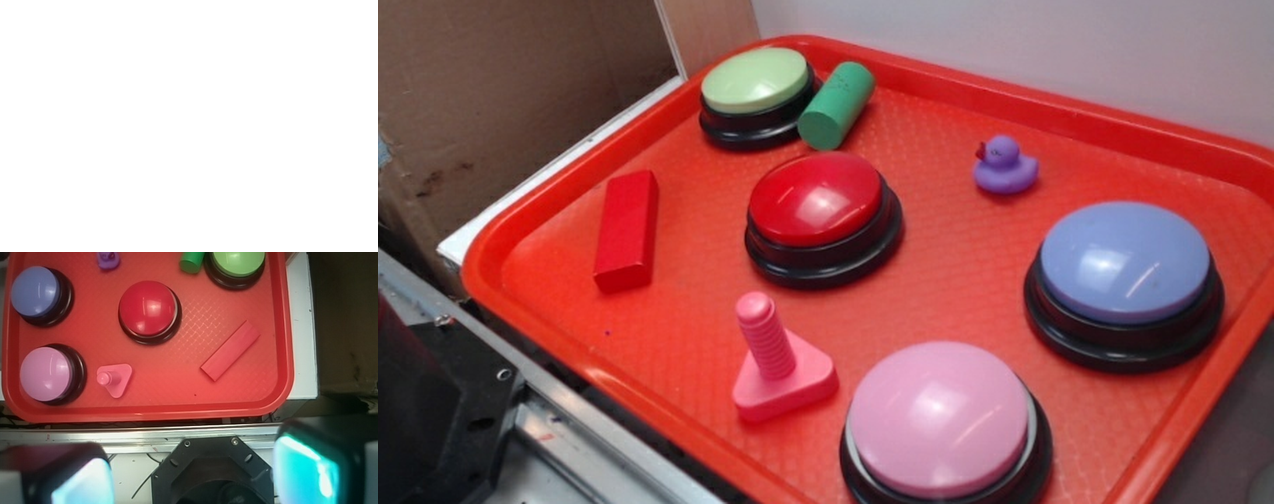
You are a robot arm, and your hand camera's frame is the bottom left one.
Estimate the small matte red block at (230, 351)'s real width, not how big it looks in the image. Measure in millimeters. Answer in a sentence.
To fit around the small matte red block at (230, 351), the fingers should spread 29 millimeters.

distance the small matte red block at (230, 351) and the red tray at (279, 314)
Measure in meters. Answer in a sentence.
The estimated distance from the red tray at (279, 314) to the small matte red block at (230, 351) is 0.088 meters.

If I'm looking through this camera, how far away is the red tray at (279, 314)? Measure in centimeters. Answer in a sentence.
Measured from the camera, the red tray at (279, 314) is 30.7 centimeters away.

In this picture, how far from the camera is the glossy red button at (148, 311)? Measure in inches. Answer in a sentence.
Seen from the camera, the glossy red button at (148, 311) lies at a depth of 10.9 inches.

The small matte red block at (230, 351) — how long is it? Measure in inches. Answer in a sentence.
At full length, the small matte red block at (230, 351) measures close to 3.7 inches.

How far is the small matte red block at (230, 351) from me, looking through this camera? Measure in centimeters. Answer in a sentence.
The range from the camera to the small matte red block at (230, 351) is 30.6 centimeters.

